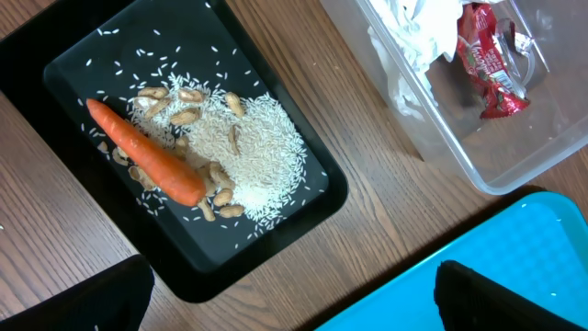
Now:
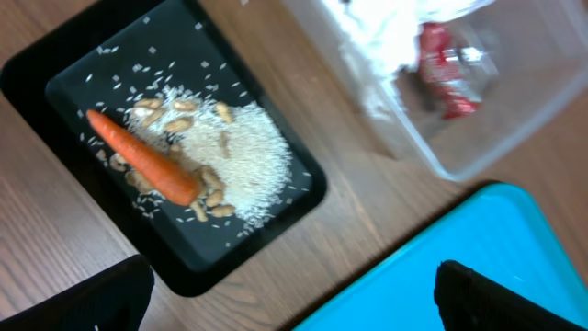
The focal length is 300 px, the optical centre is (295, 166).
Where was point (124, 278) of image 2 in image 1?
on the gripper
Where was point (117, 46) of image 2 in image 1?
[117, 29]
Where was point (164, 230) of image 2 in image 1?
[170, 228]
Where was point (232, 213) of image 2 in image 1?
[242, 214]
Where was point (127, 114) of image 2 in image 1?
[130, 103]
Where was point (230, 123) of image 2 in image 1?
[240, 116]
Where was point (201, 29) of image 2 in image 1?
[212, 9]
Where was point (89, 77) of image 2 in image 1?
[89, 62]
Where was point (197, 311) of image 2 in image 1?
[203, 312]
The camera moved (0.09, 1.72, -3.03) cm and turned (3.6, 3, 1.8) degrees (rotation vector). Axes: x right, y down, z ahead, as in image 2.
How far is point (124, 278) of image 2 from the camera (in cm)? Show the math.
In image 1: it moves with the camera, so can't triangulate
Depth ≈ 8.0 cm
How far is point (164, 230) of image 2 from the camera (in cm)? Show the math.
In image 1: (170, 228)
Lens distortion: small
Corrected for the turn = (170, 228) rotated by (-3.6, -3, -1.8) degrees = (151, 254)
Shift in y = 254 - 230 = 24 px
Pixels from centre = 254 - 166 = 88 px
Depth = (focal length * move down - pixels from centre * move ahead) / shift = (300 * 1.72 - 88 * (-3.03)) / 24 = (516 - (-266.64)) / 24 = 782.64 / 24 = 32.6 cm
